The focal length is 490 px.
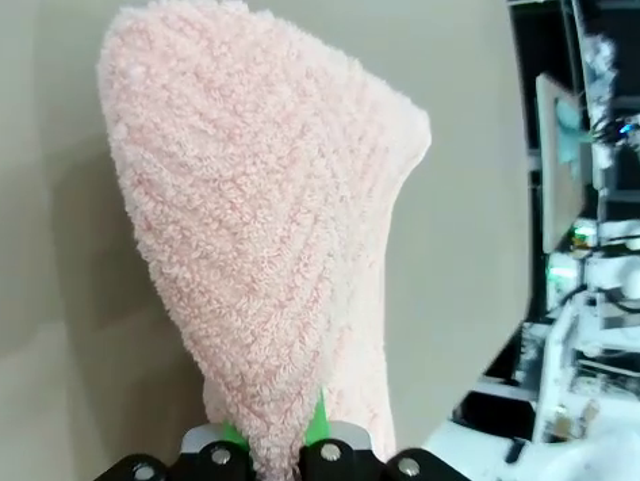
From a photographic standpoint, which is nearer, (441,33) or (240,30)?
(240,30)

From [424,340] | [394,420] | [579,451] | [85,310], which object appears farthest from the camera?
[579,451]

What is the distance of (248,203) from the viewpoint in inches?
4.40

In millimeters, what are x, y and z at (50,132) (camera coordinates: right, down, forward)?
(-104, -43, 168)

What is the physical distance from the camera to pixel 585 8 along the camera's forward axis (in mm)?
3366

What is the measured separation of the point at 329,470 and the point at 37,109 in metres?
0.16

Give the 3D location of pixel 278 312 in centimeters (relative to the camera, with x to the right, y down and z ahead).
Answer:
(-1.0, 1.7, 11.3)

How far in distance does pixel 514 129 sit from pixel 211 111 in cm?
71.1

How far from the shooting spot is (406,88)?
1.342 ft

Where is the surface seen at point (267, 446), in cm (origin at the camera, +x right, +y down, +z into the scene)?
(-1.2, 4.9, 11.1)

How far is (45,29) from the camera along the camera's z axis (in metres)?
0.16

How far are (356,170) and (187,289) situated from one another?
5.6 cm

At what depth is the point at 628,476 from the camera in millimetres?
569

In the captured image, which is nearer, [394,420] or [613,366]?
[394,420]

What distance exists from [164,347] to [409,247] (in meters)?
0.25

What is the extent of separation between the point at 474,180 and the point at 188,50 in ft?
1.62

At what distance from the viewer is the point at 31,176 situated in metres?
0.16

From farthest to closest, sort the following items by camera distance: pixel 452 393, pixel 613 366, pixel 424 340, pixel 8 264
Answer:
pixel 613 366 > pixel 452 393 > pixel 424 340 > pixel 8 264

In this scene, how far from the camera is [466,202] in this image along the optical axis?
0.53 m

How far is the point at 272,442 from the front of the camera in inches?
4.36

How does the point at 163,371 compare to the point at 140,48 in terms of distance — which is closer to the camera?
the point at 140,48

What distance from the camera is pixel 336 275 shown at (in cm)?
12.4

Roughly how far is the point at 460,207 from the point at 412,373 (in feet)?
0.62
